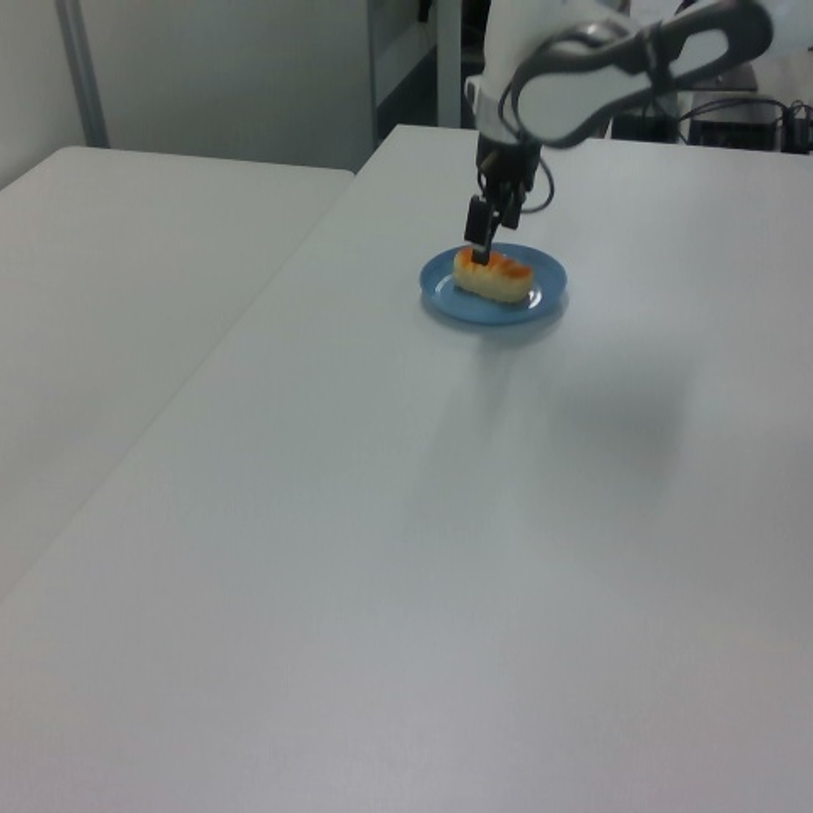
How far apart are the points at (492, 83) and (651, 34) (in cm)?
22.8
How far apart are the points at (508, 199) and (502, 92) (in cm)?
14.5
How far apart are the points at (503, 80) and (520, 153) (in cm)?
9.3
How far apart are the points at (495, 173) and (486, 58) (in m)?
0.136
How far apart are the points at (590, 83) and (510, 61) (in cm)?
14.4
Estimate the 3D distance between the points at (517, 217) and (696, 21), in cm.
43.2
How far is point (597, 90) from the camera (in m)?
0.991
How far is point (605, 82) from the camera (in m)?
0.984
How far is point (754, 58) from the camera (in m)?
0.928
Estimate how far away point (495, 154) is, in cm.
119.8
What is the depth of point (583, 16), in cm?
106.4
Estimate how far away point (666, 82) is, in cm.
96.0
